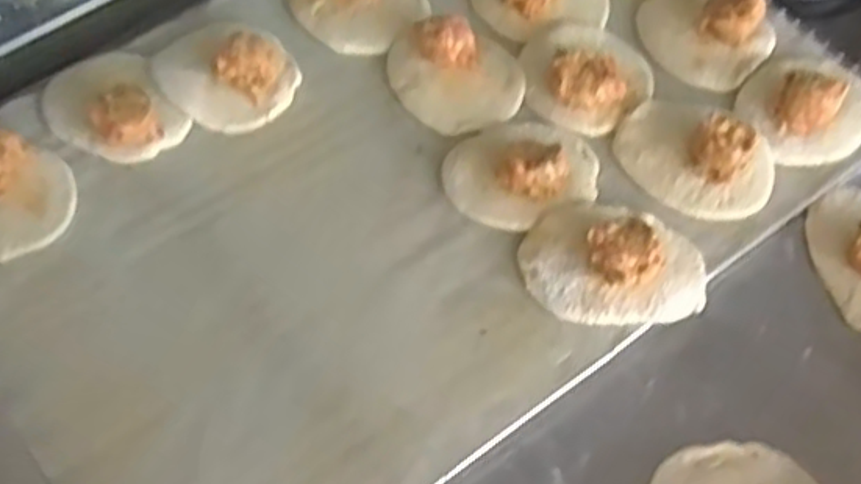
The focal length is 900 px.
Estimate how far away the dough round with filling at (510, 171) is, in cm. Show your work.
Endpoints: (440, 175), (598, 175)
Actual size ≈ 10.2 cm
Size in pixels = 598 - 440 = 158 px
Depth = focal length × actual size / size in pixels = 900 × 10.2 / 158 = 58.1 cm
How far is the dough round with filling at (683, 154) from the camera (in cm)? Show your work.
Endpoints: (615, 160), (774, 161)
Actual size ≈ 10.4 cm
Size in pixels = √((774 - 615)² + (161 - 160)²) = 159 px
Depth = focal length × actual size / size in pixels = 900 × 10.4 / 159 = 58.9 cm
